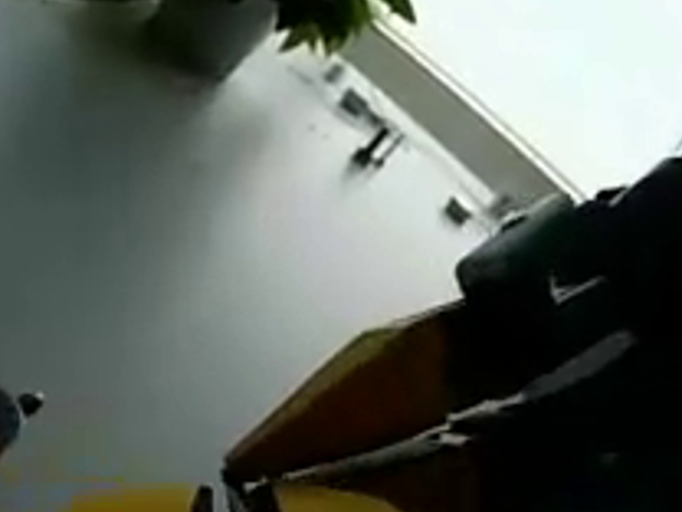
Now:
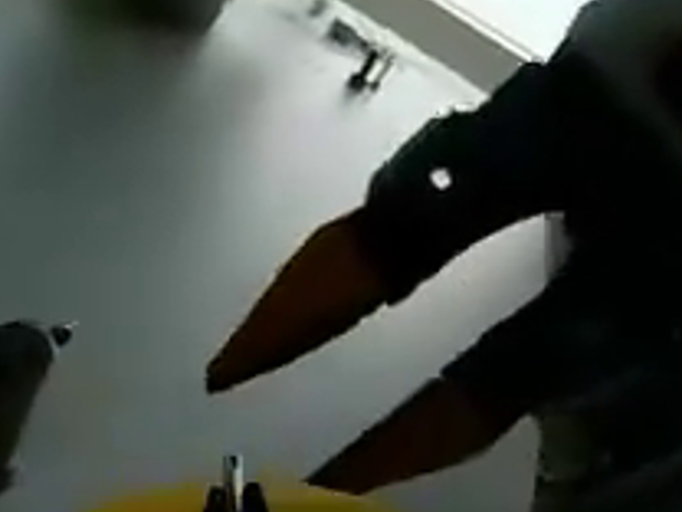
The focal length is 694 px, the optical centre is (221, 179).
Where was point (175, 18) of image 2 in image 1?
[193, 62]
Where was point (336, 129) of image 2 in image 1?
[336, 202]
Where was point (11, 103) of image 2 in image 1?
[14, 125]
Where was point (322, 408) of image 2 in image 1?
hidden
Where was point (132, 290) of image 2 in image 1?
[109, 346]
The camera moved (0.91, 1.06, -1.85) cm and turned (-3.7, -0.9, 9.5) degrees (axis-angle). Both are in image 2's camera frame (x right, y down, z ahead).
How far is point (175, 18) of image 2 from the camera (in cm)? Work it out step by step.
Match in image 1: (193, 62)
Lens distortion: small
Without the rotation = (193, 62) rotated by (3.7, 0.9, -9.5) degrees = (181, 21)
Parallax in x = 181 − 175 = 6 px, too small to triangulate
Estimated depth ≈ 86.7 cm
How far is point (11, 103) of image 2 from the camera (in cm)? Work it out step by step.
Match in image 1: (14, 125)
Lens distortion: too large to triangulate
Estimated depth ≈ 46.9 cm
